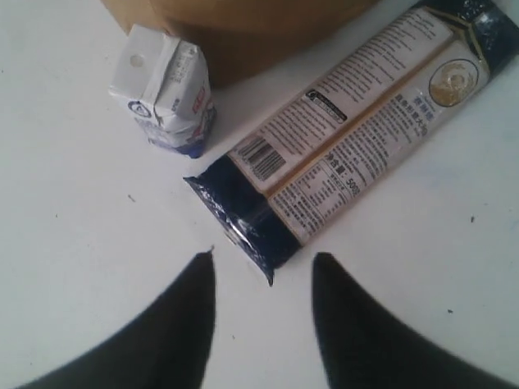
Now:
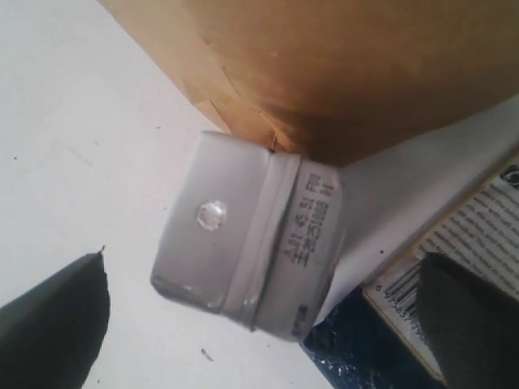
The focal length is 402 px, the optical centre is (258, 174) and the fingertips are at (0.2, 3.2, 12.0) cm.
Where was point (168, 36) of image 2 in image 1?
out of view
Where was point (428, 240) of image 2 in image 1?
[265, 126]
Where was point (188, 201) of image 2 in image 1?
[126, 54]
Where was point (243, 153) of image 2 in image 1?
[153, 33]
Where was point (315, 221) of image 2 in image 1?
[185, 65]
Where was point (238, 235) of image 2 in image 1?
[149, 69]
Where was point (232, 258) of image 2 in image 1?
[146, 79]
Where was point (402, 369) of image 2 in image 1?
[241, 187]
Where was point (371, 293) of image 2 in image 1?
[231, 153]
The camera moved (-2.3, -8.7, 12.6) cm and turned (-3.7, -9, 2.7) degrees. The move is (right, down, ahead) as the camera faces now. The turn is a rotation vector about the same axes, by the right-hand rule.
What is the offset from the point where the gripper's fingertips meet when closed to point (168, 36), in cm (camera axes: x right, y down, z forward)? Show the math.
Match in image 1: out of view, so can't triangulate
Estimated depth ≈ 10.2 cm
Right of the camera = (x - centre x) × depth / focal length = (168 - 258) × 10.2 / 402 = -2.3 cm
Down from the camera = (y - centre y) × depth / focal length = (36 - 174) × 10.2 / 402 = -3.5 cm
From the fingertips = (right, down, depth) - fingertips = (-2.3, -3.5, 10.2) - (0.2, 3.2, 12.0) = (-2.5, -6.7, -1.8) cm
Between the fingers? no
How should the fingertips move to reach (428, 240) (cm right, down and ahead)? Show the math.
Match in image 1: (265, 126)
Lens distortion: small
Corrected for the turn = (265, 126) rotated by (3.7, 9, -2.7) degrees = (326, 97)
Parallax in y = 97 - 240 = -143 px
Pixels from centre = 97 - 174 = -77 px
Depth = (focal length × move down - pixels from centre × move ahead) / parallax = (402 × (-8.7) - (-77) × 12.6) / (-143) = (-3497.4 - (-970.2)) / (-143) = -2527.2 / (-143) = 17.7 cm
Right of the camera = (x - centre x) × depth / focal length = (428 - 258) × 17.7 / 402 = 7.5 cm
Down from the camera = (y - centre y) × depth / focal length = (240 - 174) × 17.7 / 402 = 2.9 cm
From the fingertips = (right, down, depth) - fingertips = (7.5, 2.9, 17.7) - (0.2, 3.2, 12.0) = (7.3, -0.3, 5.7) cm
Between the fingers? no
